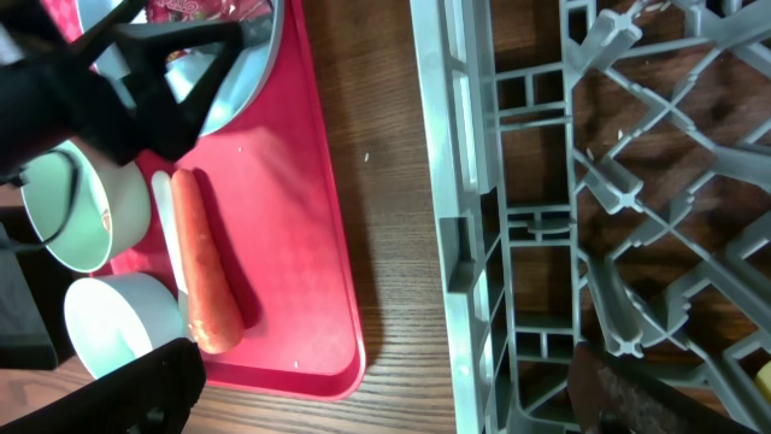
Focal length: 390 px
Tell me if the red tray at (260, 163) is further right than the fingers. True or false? false
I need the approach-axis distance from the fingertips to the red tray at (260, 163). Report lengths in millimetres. 207 millimetres
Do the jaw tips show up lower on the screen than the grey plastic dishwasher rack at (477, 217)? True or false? true
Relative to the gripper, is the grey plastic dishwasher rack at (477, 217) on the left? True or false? false
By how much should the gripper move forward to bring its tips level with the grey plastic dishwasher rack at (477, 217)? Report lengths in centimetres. 7.6 centimetres
